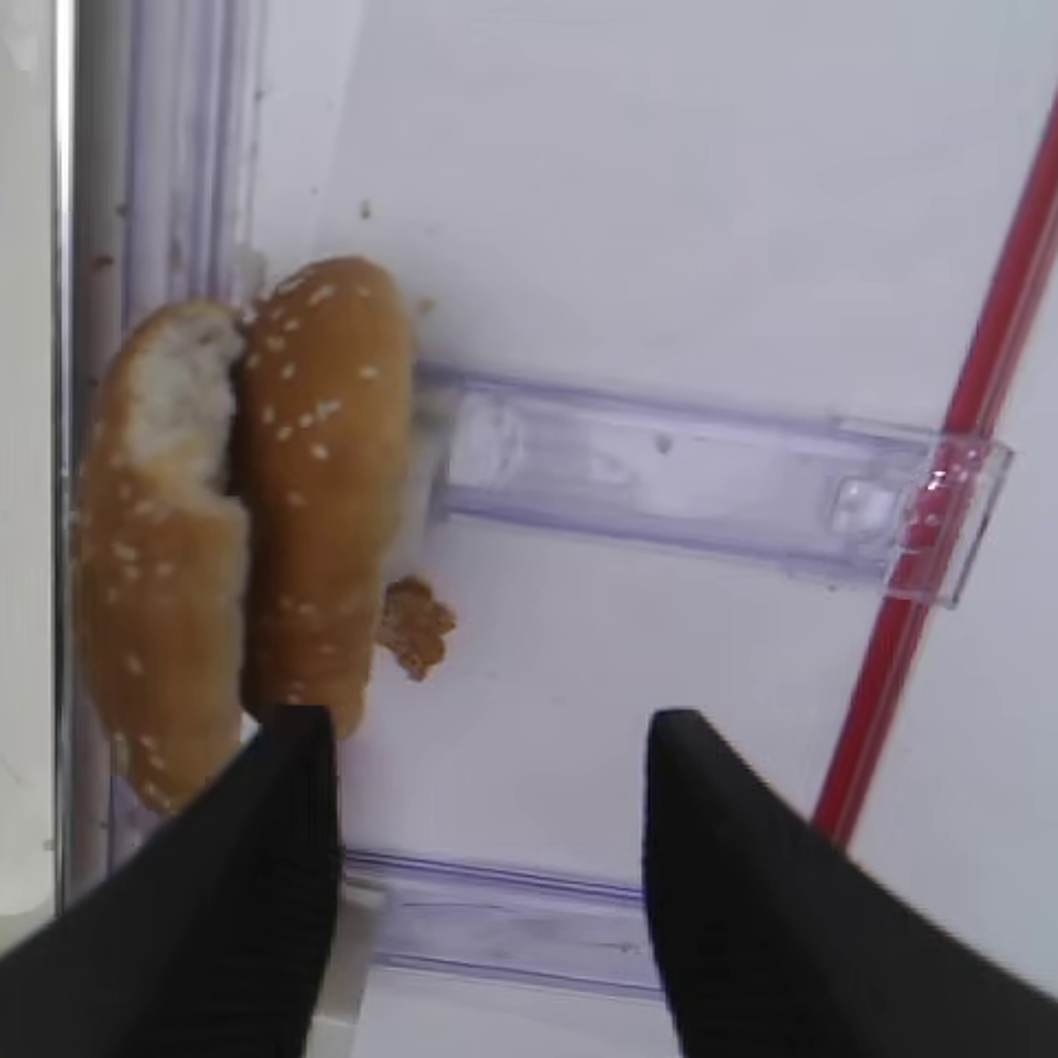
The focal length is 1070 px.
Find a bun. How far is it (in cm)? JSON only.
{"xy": [327, 369], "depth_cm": 15.9}
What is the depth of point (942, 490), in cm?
23.7
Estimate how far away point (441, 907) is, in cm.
28.5
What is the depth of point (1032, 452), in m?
0.233
